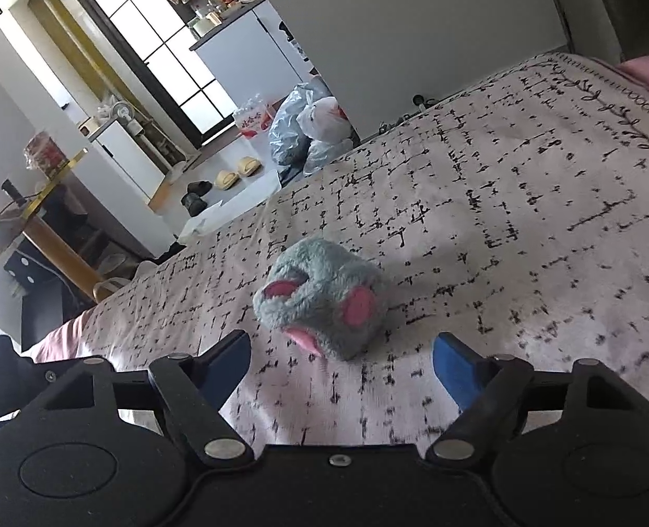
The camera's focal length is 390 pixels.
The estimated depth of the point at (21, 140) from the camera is 1.31 m.
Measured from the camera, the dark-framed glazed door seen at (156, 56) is 2.66 m away.
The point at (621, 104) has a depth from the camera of 0.23 m.
